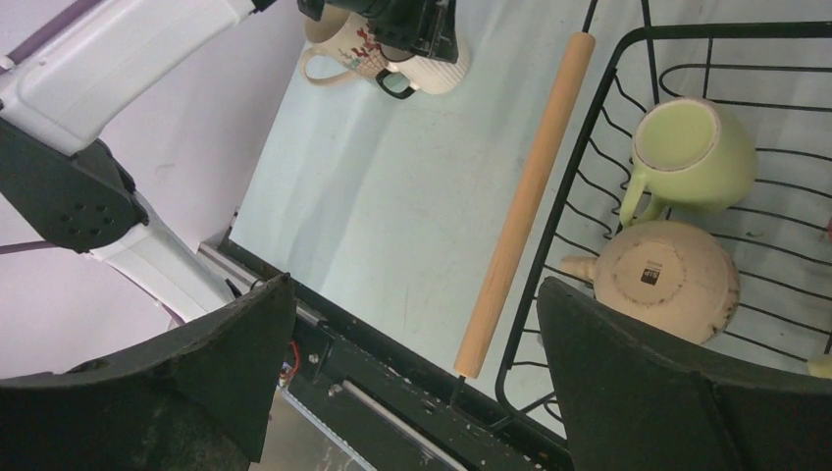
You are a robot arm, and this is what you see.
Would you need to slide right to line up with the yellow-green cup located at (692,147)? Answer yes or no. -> yes
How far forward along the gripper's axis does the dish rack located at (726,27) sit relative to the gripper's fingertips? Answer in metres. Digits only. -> 0.207
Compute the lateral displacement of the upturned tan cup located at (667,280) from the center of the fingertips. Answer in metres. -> 0.178 right
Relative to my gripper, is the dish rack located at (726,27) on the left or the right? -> right
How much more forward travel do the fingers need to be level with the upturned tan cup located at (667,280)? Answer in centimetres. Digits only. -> 8.1
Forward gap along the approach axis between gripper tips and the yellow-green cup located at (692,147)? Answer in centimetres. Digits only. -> 15.4
